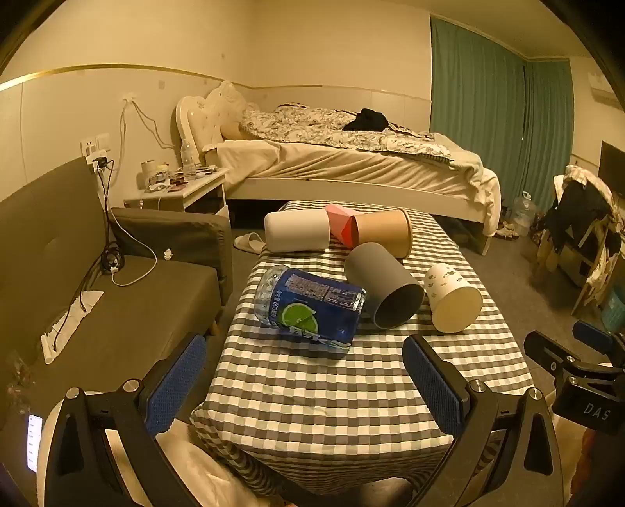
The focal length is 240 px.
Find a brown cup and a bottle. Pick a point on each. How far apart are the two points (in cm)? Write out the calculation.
Brown cup: at (374, 263), depth ~ 27.7 cm
Bottle: at (320, 309), depth ~ 22.4 cm
Difference across the image ~ 8.2 cm
Depth difference = 27.7 - 22.4 = 5.3 cm
Straight-line distance = sqrt(difference across the image**2 + depth difference**2) = sqrt(8.2**2 + 5.3**2) = 9.8 cm
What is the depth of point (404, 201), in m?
1.28
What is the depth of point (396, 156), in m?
1.18
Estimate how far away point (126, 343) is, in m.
0.45
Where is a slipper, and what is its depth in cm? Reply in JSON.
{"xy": [250, 243], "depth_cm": 137.9}
